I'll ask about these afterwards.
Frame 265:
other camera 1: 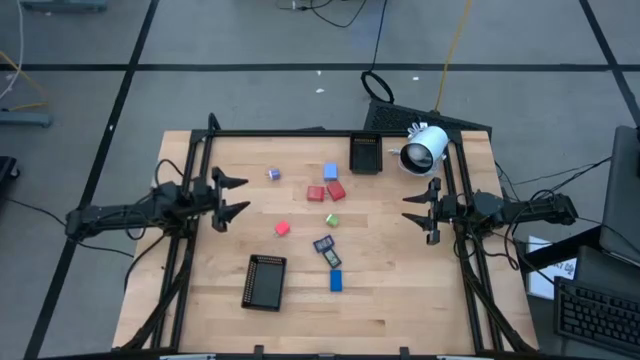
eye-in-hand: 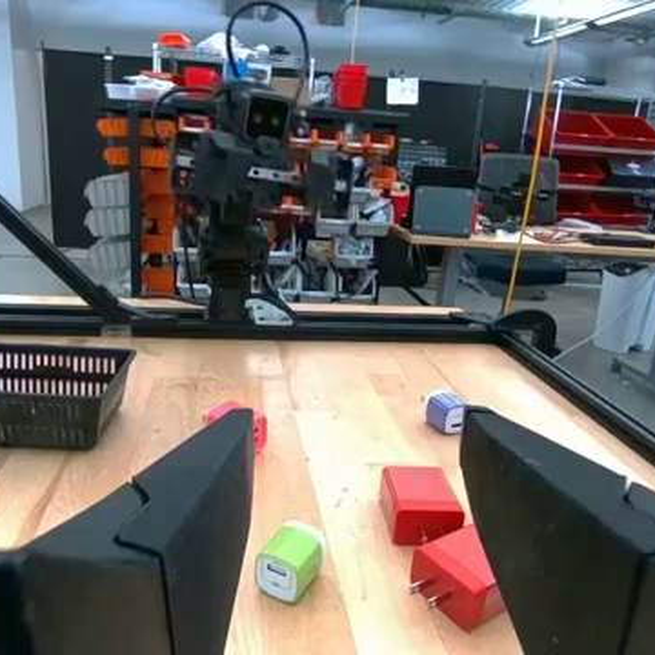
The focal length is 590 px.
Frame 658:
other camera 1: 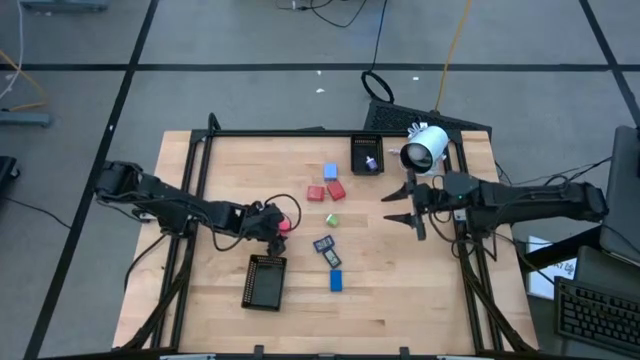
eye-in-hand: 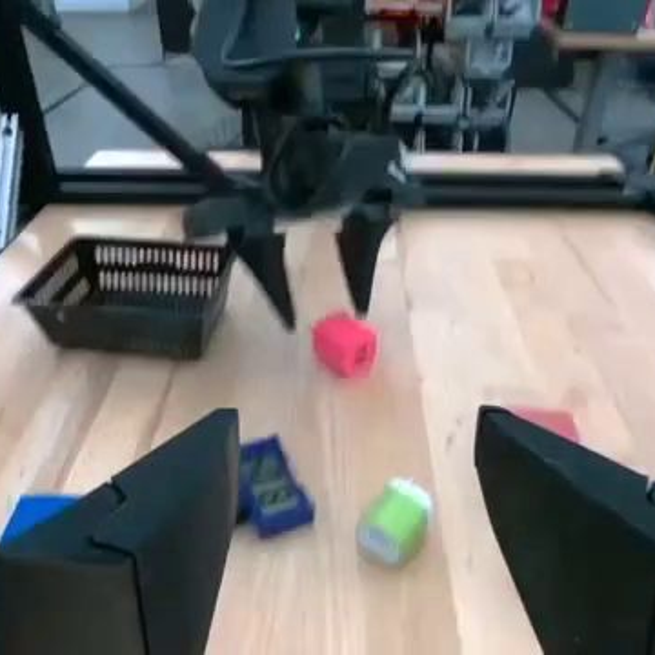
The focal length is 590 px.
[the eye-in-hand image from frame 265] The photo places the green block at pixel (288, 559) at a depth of 326mm.
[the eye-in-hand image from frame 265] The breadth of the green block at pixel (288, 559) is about 36mm.
